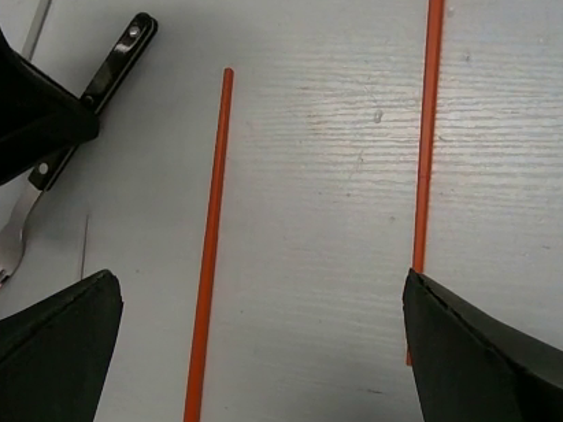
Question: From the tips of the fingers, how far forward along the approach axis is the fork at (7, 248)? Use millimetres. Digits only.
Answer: 110

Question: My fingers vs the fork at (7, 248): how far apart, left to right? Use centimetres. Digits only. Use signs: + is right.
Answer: -16.1

